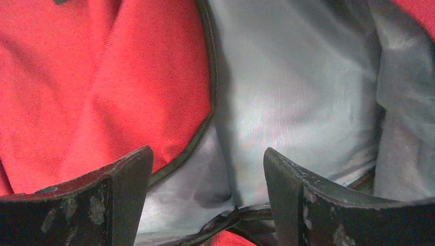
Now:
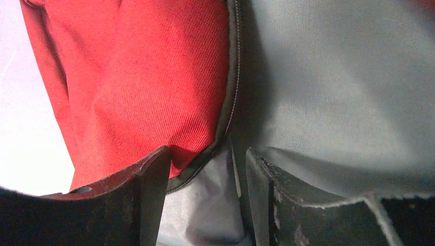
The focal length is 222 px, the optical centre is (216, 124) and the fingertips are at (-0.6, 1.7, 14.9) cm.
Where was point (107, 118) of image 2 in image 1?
[104, 111]
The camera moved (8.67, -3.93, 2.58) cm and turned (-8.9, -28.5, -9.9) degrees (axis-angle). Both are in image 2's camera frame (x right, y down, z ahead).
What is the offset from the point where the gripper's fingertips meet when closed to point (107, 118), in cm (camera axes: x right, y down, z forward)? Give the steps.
Match in image 1: (104, 111)
Lens distortion: small
Corrected for the turn = (104, 111) rotated by (8.9, 28.5, 9.9) degrees = (228, 70)
Parallax in x = 228 − 107 = 121 px
Pixels from centre = 228 − 216 = 12 px
Depth = (focal length × move right − pixels from centre × move ahead) ÷ parallax = (222 × 8.67 − 12 × 2.58) ÷ 121 = (1924.74 − 30.96) ÷ 121 = 1893.78 ÷ 121 = 15.7 cm
Right of the camera = (x − centre x) × depth ÷ focal length = (107 − 216) × 15.7 ÷ 222 = -7.7 cm
Down from the camera = (y − centre y) × depth ÷ focal length = (118 − 124) × 15.7 ÷ 222 = -0.4 cm
From the fingertips = (right, down, depth) − fingertips = (-7.7, -0.4, 15.7) − (-0.6, 1.7, 14.9) = (-7.1, -2.1, 0.8) cm
Between the fingers? no
